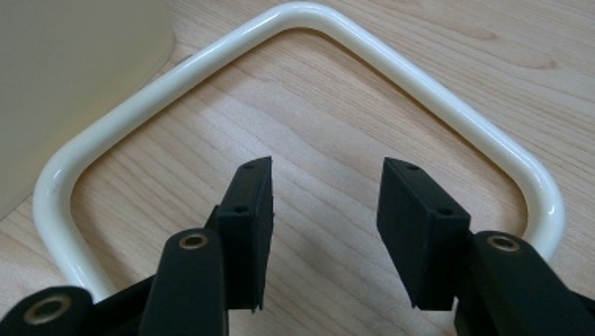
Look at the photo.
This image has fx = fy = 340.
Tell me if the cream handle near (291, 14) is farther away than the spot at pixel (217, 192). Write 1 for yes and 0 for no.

1

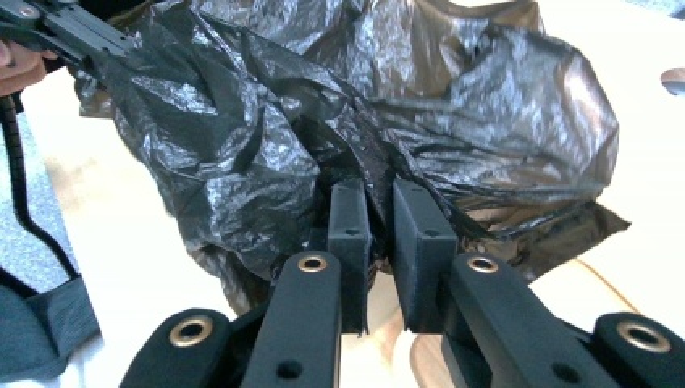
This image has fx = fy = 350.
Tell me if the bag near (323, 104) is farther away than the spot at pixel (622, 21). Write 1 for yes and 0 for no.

0

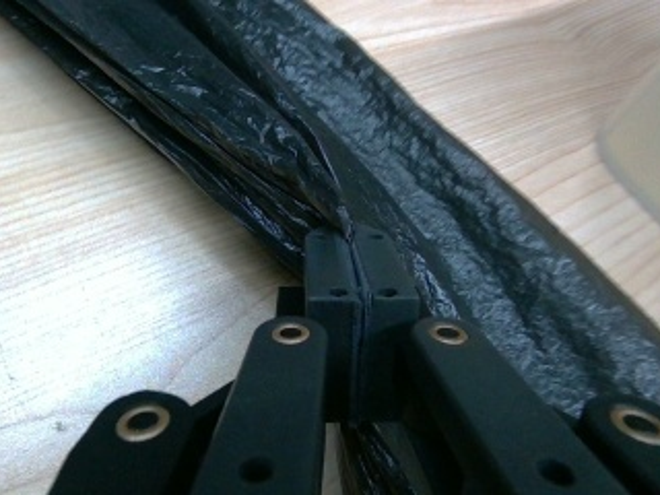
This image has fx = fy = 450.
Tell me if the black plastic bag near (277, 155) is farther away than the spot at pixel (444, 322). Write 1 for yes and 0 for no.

1

